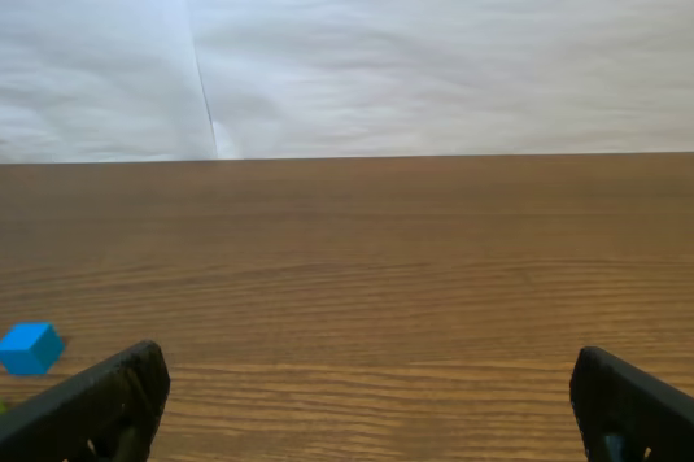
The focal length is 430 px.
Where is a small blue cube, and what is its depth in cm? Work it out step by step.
Pixel: (29, 348)
Opposite edges: (10, 331), (50, 366)
Span in pixels = sqrt((50 - 10)^2 + (366 - 331)^2) = 53 px
Physical span: about 3.9 cm
Depth = focal length * physical span / span in pixels = 430 * 3.9 / 53 = 31.6 cm
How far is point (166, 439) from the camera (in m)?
0.263
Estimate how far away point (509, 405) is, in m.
0.275
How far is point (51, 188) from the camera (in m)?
0.571
